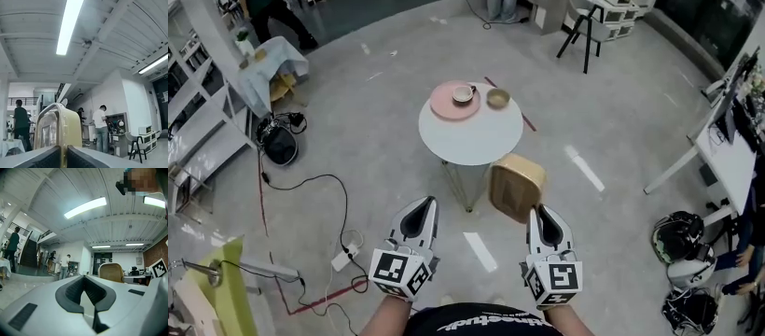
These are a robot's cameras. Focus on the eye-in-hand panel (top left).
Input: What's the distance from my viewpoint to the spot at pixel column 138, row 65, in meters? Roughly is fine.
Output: 3.2m
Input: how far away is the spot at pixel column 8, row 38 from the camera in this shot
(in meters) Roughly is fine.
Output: 1.4m
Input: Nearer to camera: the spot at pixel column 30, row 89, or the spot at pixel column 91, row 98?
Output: the spot at pixel column 91, row 98
